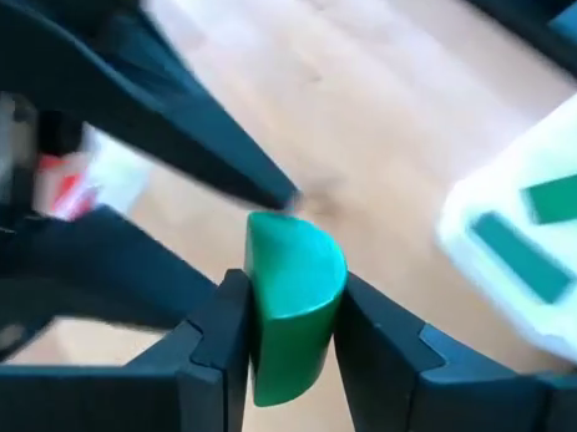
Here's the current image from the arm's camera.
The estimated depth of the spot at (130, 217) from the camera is 35.6 cm.
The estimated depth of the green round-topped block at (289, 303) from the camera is 8.4 cm.
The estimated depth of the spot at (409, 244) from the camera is 32.3 cm.
